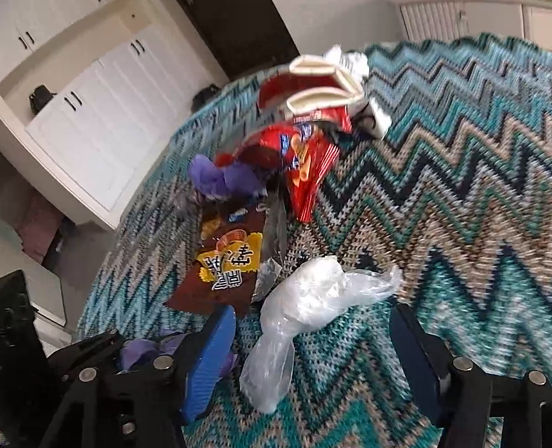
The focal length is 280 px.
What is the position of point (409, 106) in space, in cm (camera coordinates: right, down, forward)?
(12.5, -11.7, 22.8)

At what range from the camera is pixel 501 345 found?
3.63 inches

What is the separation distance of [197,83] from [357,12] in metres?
1.632

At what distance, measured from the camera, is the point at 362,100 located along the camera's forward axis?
19.6cm

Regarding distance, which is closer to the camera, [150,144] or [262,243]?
[262,243]

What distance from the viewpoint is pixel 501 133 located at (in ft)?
0.519

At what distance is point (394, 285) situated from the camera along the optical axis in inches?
5.37

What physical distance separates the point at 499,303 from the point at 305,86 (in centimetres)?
19.0

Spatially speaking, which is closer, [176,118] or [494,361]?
[494,361]

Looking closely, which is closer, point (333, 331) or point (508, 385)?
point (508, 385)

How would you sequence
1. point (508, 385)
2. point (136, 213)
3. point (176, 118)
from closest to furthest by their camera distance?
point (508, 385) < point (136, 213) < point (176, 118)

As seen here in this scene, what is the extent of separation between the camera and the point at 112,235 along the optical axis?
1.692 meters

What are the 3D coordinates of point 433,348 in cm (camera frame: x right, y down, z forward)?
(5.0, 4.0, 7.1)

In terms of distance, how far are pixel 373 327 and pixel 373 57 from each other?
356mm

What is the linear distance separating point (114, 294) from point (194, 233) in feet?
0.447

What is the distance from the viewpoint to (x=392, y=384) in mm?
112

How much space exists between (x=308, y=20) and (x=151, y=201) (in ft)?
4.916

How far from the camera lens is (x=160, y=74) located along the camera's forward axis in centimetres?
193.5

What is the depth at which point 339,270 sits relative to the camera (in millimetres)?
141

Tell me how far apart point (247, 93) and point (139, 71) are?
6.446 ft

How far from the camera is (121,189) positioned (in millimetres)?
1739

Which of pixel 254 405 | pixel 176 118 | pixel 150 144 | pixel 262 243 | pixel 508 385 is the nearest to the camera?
pixel 508 385

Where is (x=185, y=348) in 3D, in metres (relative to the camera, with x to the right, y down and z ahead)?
(-0.032, 0.042, 0.085)
